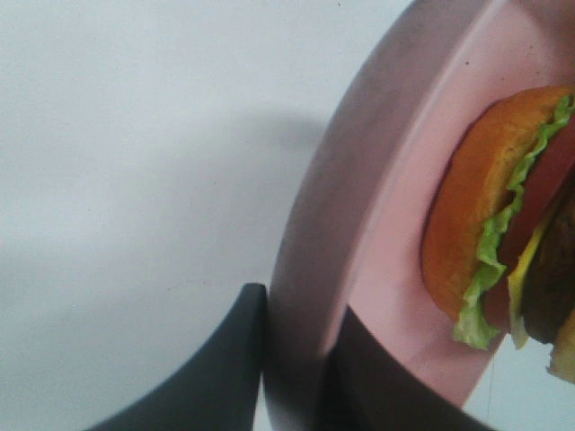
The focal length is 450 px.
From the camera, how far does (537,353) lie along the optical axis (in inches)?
24.19

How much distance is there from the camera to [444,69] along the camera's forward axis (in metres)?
0.077

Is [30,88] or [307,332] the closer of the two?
[307,332]

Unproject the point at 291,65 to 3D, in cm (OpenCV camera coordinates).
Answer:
(0.2, -8.6, 28.7)

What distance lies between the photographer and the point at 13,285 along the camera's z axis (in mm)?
200

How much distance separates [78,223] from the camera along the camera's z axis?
215 mm

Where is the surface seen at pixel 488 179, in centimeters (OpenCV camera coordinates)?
(6.8, -0.7, 15.3)

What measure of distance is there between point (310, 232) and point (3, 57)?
173 mm

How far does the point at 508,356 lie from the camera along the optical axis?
555mm

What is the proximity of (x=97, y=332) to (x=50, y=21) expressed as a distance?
0.148 m

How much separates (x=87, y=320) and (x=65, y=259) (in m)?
0.034

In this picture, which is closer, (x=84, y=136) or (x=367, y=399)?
(x=367, y=399)

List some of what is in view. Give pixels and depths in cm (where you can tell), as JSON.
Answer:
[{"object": "pink plate", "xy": [359, 224], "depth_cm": 7.8}, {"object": "burger", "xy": [503, 251]}]

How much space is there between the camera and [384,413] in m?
0.064

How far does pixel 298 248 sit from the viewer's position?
0.288 ft

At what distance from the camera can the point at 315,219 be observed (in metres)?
0.085

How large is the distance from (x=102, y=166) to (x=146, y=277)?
0.206 feet

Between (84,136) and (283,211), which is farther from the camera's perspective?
(283,211)
